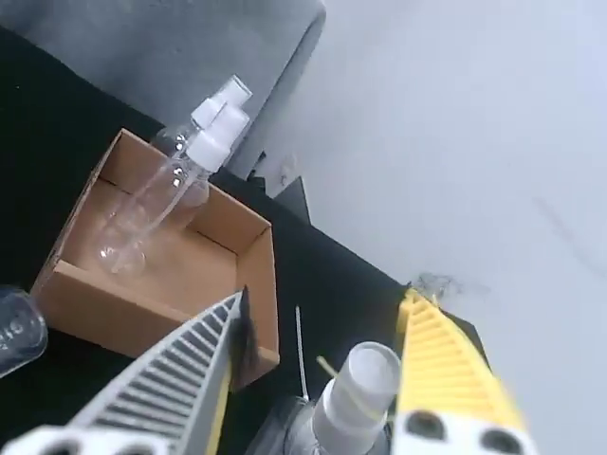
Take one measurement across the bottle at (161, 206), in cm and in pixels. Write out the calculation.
True size ≈ 15.2 cm
Opposite edges: (104, 265), (248, 118)
Size in pixels = √((248 − 104)² + (265 − 118)²) = 206 px
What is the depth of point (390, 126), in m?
1.18
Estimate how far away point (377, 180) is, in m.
1.11
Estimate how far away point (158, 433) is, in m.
0.08
